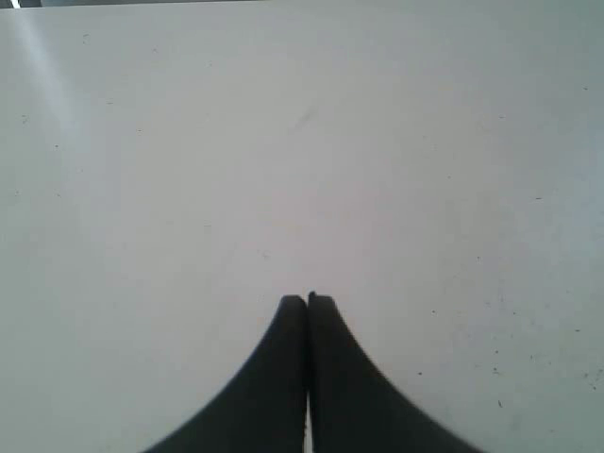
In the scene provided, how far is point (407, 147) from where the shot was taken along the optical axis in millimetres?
395

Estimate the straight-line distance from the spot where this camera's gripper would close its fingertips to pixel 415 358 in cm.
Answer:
14.9

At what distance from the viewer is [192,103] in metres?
0.457

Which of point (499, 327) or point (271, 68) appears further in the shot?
point (271, 68)

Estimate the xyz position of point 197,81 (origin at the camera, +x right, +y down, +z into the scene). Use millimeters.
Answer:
(-108, -131, 492)

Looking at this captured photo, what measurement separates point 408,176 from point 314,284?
0.430 feet

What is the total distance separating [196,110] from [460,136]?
0.244m

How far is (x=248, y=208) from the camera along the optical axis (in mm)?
338

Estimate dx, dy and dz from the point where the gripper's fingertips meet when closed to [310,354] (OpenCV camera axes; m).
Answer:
(0.000, -0.003, -0.029)

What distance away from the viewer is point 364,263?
297 millimetres

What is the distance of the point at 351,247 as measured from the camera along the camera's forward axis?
307 millimetres

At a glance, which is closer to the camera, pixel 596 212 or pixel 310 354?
pixel 310 354

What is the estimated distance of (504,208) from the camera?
335mm

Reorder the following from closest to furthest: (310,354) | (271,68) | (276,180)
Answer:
(310,354), (276,180), (271,68)

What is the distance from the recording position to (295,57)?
53.8cm

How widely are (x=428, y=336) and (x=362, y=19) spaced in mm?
489

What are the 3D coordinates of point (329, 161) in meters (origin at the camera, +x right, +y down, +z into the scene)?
(0.024, -0.036, 0.380)

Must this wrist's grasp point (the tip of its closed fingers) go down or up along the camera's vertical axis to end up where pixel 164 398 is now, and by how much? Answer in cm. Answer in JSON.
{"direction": "down", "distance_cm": 6.4}

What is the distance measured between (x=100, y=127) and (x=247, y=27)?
271mm

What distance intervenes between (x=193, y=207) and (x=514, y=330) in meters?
0.222

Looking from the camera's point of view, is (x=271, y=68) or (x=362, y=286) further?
(x=271, y=68)

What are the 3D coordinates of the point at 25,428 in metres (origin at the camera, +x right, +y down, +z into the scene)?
(-0.130, 0.105, 0.221)

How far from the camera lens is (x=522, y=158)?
1.251ft

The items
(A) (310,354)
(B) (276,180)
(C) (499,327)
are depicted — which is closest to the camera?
(A) (310,354)

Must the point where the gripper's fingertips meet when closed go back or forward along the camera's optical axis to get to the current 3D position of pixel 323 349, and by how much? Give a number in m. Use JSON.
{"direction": "back", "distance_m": 0.031}

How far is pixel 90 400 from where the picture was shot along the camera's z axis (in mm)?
231

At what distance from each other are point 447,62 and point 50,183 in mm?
416
